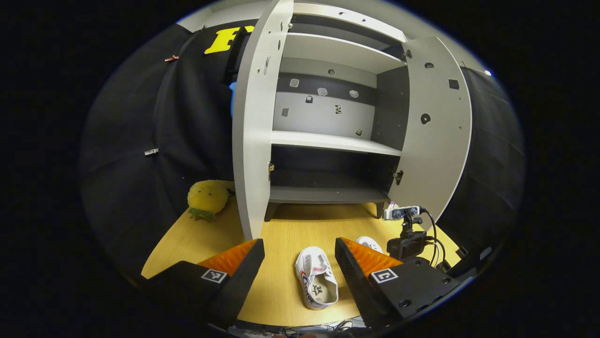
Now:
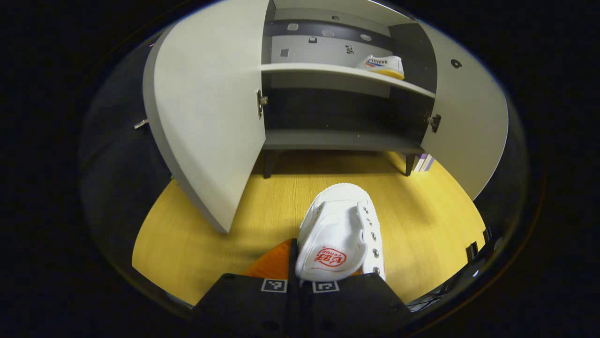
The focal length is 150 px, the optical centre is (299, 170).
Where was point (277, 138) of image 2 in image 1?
[276, 194]
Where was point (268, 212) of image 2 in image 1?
[270, 247]
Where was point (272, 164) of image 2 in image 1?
[271, 211]
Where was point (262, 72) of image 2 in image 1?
[272, 145]
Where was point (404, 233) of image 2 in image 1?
hidden
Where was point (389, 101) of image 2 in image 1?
[367, 157]
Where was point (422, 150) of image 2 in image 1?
[388, 199]
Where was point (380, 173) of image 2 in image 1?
[356, 218]
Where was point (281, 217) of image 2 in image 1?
[280, 250]
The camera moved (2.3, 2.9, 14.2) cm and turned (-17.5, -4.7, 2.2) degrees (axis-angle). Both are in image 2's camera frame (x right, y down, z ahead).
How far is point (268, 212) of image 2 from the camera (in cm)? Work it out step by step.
Match in image 1: (270, 247)
Lens distortion: too large to triangulate
Estimated depth: about 31.4 cm
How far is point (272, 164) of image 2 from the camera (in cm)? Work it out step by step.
Match in image 1: (271, 211)
Lens distortion: too large to triangulate
Estimated depth: about 38.9 cm
